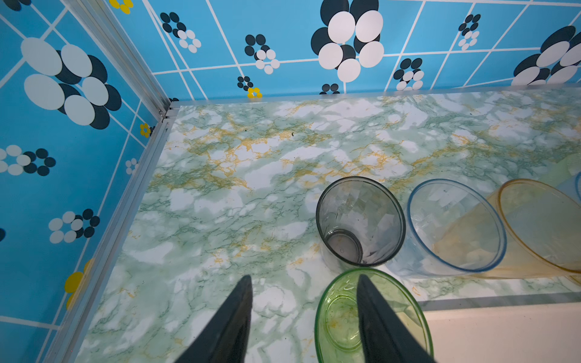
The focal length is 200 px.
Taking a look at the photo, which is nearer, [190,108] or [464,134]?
[464,134]

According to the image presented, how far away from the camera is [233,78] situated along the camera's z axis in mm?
495

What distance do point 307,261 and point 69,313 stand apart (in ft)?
1.23

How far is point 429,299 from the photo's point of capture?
28.2cm

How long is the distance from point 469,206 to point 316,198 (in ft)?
0.69

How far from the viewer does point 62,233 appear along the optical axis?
32.0cm

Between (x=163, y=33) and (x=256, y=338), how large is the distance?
1.765 ft

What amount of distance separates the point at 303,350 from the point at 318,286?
0.07m

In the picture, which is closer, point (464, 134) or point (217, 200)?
point (217, 200)

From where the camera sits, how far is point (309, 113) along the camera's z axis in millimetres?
472

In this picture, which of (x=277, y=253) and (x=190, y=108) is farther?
(x=190, y=108)

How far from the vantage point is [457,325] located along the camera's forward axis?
26.2 cm

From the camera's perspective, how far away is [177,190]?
38.1 centimetres

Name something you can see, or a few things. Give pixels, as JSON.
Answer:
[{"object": "yellow-green tumbler", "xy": [336, 314]}]

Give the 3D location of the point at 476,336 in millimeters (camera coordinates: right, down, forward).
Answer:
(222, 196, 256)

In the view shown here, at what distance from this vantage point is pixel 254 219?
1.143 ft

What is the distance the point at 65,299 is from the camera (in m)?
0.32

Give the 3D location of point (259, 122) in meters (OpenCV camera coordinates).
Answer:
(-0.092, -0.102, 0.463)
